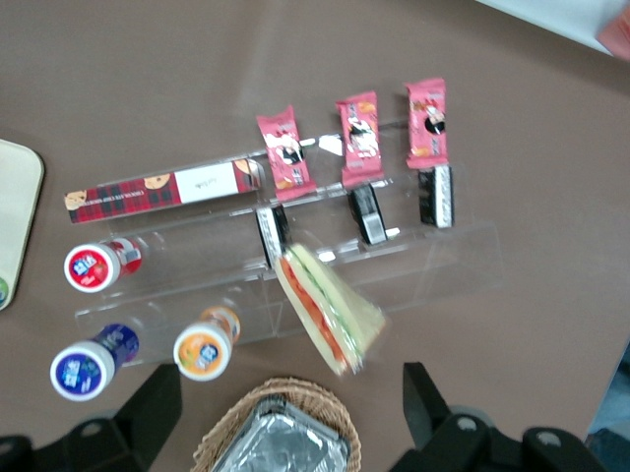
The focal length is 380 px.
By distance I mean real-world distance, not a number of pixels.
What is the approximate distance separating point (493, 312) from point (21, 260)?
75.7 centimetres

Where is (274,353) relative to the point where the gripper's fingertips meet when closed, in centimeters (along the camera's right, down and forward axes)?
(-6.3, 13.7, 46.0)

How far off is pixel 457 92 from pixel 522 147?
13.4 centimetres

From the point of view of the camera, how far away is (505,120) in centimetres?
58.9

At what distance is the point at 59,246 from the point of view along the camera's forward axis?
0.589m

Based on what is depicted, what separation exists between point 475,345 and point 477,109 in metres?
0.380

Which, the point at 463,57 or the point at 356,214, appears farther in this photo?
the point at 463,57

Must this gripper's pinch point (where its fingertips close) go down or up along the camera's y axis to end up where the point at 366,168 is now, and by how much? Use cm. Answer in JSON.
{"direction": "up", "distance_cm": 14.8}

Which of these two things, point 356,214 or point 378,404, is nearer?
point 356,214

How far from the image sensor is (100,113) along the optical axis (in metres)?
0.573

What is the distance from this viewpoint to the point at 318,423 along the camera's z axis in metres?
0.566

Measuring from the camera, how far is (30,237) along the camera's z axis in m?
0.586

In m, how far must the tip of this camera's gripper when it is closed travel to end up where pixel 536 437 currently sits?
0.090

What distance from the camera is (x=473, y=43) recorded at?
57.7 centimetres

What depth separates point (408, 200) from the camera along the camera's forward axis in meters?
0.594

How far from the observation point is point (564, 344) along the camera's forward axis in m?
0.626

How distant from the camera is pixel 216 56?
57.0 cm

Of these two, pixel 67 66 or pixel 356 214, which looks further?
pixel 67 66

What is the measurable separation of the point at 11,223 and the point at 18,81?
0.216 metres

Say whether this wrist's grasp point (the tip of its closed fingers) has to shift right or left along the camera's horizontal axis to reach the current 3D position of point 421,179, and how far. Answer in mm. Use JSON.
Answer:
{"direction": "right", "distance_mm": 140}

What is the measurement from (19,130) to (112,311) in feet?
1.018

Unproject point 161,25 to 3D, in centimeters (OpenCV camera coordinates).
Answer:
(-23.6, -31.8, 56.3)

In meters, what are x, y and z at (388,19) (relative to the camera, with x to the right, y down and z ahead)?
(0.105, -0.331, 0.571)

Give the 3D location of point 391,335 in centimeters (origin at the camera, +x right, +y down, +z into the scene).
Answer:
(11.7, 16.2, 61.7)

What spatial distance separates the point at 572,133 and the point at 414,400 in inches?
25.14
